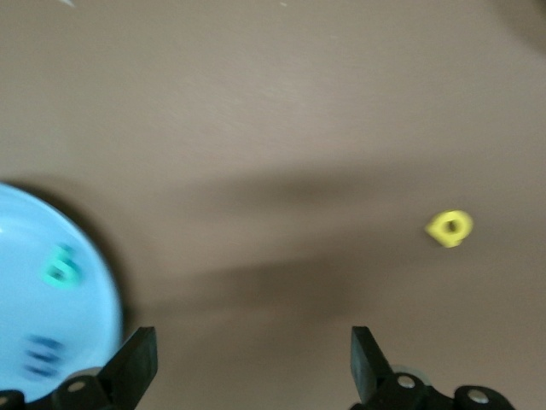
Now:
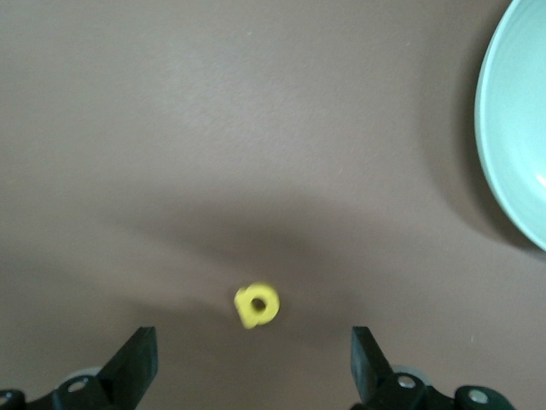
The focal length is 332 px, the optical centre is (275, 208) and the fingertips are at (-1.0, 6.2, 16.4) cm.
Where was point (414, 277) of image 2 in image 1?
out of view
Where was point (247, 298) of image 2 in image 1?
[438, 225]
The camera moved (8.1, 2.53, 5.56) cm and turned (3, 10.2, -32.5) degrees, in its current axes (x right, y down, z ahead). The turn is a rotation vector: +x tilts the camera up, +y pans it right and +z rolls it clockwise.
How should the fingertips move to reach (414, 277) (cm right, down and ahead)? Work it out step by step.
Same point in image 1: out of view, so can't triangulate
Depth ≈ 22.0 cm
Right of the camera = (x − centre x) × depth / focal length = (414 − 275) × 22.0 / 332 = 9.2 cm
Down from the camera = (y − centre y) × depth / focal length = (277 − 208) × 22.0 / 332 = 4.6 cm
From the fingertips = (right, down, depth) − fingertips = (9.2, 4.6, 22.0) − (-1.0, 6.2, 16.4) = (10.2, -1.6, 5.6) cm
Would the fingertips close on that exact spot? no
